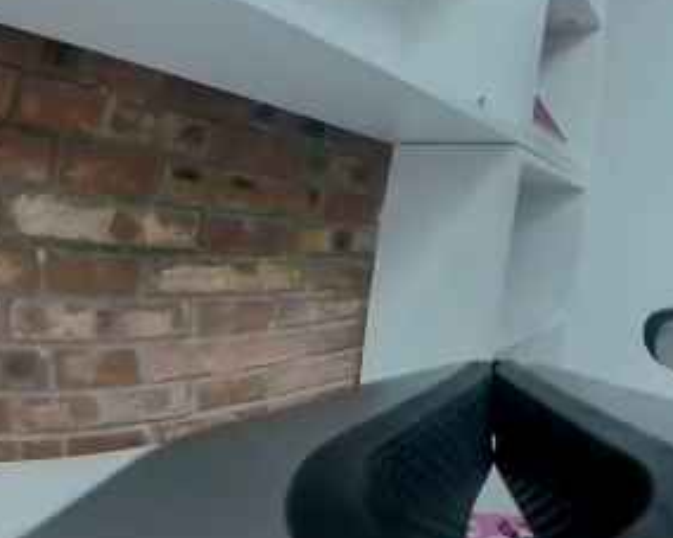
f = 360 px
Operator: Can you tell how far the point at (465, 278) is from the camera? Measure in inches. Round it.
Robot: 17 inches.
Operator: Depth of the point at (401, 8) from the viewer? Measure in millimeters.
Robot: 475 millimeters.
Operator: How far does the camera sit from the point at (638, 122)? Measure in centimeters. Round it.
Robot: 63 centimeters.
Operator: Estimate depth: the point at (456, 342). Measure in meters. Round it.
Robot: 0.44 meters.
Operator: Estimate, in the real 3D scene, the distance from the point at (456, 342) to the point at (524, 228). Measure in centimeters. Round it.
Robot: 31 centimeters.
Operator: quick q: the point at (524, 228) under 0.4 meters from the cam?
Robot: No.
